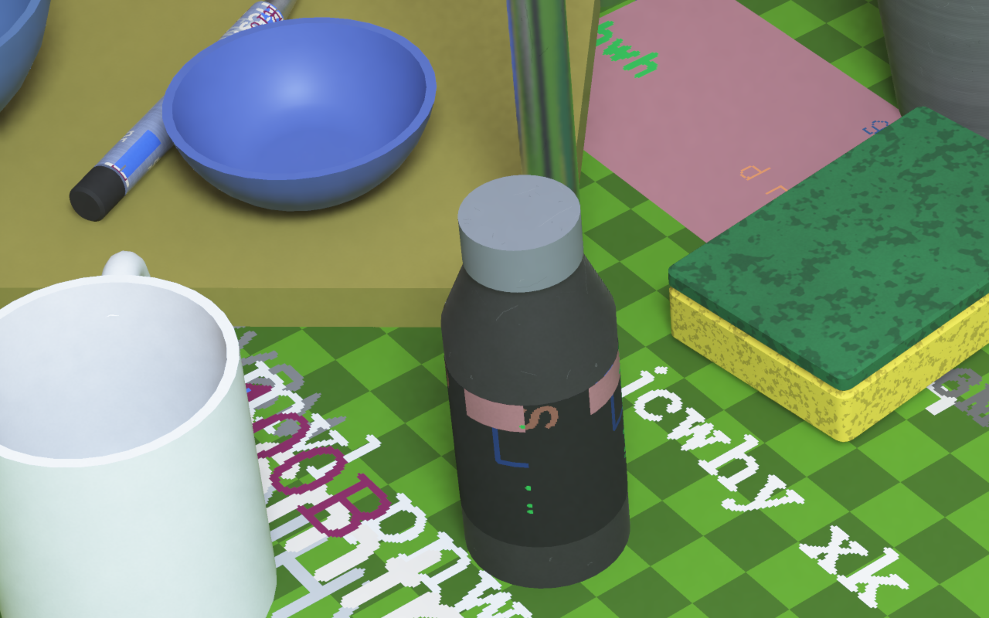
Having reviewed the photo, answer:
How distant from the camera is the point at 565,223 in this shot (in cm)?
75.7

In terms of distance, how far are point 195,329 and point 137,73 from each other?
20.3cm

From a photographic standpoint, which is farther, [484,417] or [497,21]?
[497,21]

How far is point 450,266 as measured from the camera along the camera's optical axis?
0.895 m

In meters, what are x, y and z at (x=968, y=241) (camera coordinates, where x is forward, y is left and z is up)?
(0.869, -0.132, 0.019)

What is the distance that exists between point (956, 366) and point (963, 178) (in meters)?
0.058

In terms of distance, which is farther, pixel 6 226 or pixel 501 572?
pixel 6 226

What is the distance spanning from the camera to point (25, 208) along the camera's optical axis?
3.057 feet

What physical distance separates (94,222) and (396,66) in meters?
0.102

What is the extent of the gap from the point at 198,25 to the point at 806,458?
27.1 cm

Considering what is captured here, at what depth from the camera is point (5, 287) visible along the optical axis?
0.904 m

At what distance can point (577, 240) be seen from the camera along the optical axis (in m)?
0.760

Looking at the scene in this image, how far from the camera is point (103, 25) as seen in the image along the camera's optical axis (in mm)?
1004

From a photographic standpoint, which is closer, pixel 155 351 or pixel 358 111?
pixel 155 351

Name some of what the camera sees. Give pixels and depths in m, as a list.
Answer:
- bottle (535,389): 0.769 m
- sponge (851,278): 0.860 m

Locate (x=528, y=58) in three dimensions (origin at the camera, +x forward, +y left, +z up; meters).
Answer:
(0.825, -0.009, 0.066)

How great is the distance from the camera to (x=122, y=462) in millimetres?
747

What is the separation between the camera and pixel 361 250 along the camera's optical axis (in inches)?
35.60
